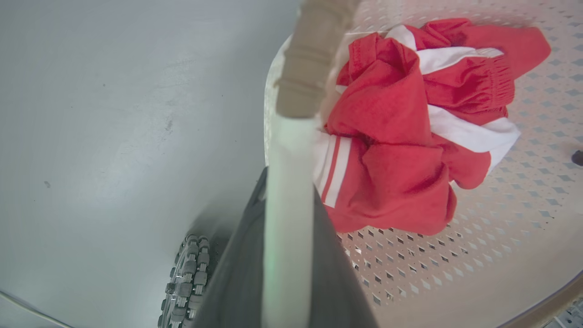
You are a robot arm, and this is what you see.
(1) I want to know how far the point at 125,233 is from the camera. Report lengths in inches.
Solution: 16.9
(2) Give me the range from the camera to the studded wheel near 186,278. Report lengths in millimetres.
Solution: 338
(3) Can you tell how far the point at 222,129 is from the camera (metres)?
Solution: 0.410
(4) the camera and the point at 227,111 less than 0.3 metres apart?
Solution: No.
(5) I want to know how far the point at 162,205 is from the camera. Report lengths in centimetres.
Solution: 42.9
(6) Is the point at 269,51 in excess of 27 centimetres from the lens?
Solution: Yes.
